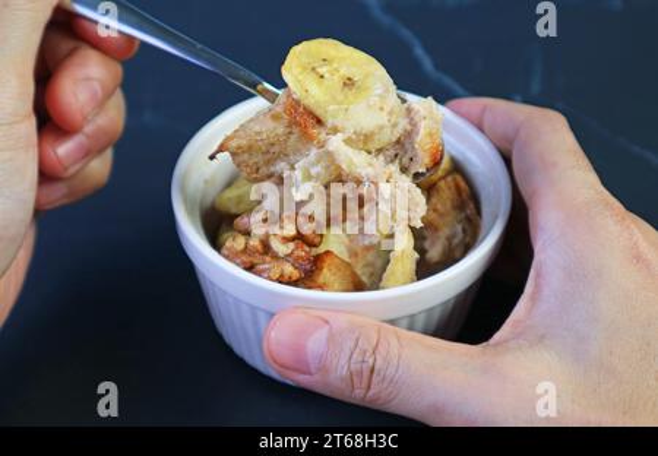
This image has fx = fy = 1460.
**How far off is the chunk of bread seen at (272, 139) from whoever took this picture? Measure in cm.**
roughly 37.9 centimeters

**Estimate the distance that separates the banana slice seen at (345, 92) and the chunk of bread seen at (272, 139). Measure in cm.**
roughly 2.3 centimeters

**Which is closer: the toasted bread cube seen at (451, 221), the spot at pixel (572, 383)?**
the spot at pixel (572, 383)

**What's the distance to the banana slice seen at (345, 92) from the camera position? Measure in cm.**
roughly 37.2 centimeters

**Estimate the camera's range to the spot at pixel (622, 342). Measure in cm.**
roughly 34.7 centimeters

